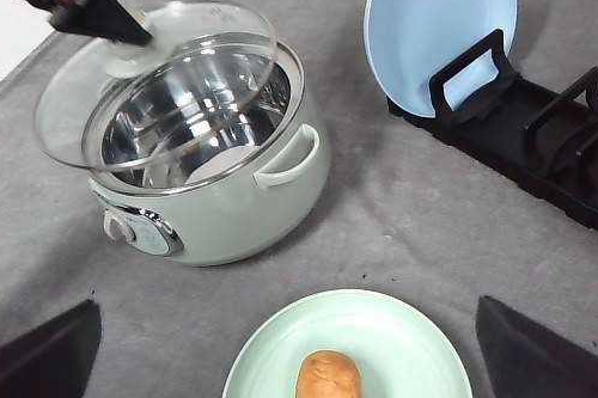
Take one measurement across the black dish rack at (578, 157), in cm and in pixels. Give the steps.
Physical size ≈ 12.9 cm
Edge pixels: (522, 188), (594, 67)
Size in pixels = √((594 - 522)² + (188 - 67)²) = 141 px
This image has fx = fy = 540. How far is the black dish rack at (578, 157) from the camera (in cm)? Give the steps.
Depth = focal length × physical size / size in pixels = 540 × 12.9 / 141 = 49.4 cm
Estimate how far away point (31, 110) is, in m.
0.880
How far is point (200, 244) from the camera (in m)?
0.515
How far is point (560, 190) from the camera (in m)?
0.497
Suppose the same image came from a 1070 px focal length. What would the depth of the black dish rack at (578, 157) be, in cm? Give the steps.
Depth = focal length × physical size / size in pixels = 1070 × 12.9 / 141 = 97.9 cm
